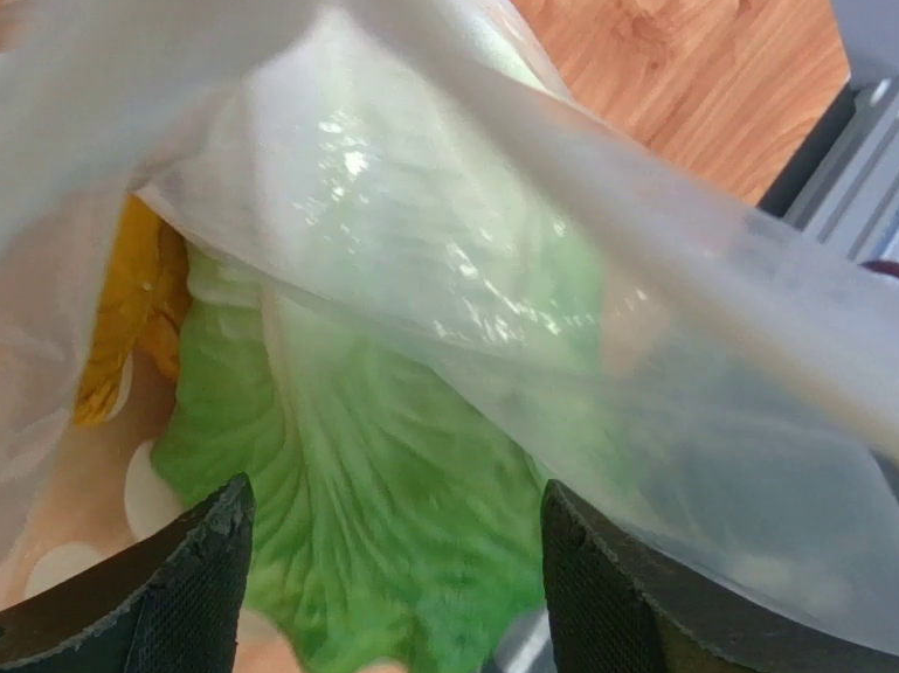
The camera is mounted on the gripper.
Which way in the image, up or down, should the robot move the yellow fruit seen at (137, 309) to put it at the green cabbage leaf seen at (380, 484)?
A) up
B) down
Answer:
B)
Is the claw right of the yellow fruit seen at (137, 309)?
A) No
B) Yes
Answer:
B)
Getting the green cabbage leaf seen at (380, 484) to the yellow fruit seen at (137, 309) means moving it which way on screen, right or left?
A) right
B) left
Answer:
B)
